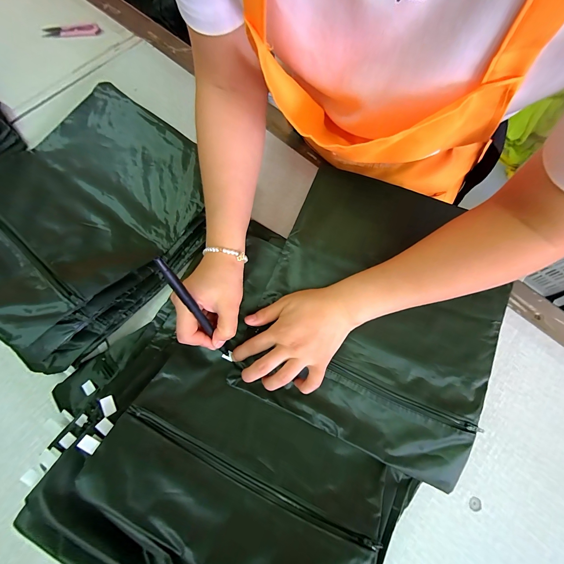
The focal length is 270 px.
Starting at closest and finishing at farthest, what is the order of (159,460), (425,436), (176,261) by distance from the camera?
(159,460), (425,436), (176,261)

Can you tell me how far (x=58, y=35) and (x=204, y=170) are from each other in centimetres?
47.6

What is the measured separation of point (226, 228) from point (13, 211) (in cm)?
29.4

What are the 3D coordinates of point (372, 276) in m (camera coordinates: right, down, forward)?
(0.097, -0.006, 0.294)

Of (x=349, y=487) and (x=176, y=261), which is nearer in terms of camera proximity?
(x=349, y=487)

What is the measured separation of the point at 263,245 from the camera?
13.88 inches

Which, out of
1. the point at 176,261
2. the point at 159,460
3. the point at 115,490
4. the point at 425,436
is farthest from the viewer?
the point at 176,261

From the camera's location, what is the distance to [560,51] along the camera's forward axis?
14.5 centimetres

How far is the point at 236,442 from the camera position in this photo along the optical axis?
0.291 meters

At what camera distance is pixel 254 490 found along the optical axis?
27.3 cm

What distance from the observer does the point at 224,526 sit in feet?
0.805

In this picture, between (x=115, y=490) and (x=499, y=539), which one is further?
(x=499, y=539)

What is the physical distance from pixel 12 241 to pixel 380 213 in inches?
18.28

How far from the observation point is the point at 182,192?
38.3 cm

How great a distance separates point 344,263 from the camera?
347 mm

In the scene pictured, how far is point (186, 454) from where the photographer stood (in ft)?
0.895

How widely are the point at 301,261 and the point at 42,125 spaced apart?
1.562 feet

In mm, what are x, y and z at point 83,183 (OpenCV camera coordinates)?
(-283, -141, 390)

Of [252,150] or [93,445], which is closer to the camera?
[93,445]

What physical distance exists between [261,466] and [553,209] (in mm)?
347

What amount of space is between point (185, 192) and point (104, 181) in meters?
0.121

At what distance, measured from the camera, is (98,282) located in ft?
1.066

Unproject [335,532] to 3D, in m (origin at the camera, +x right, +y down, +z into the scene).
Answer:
(0.051, 0.237, 0.260)
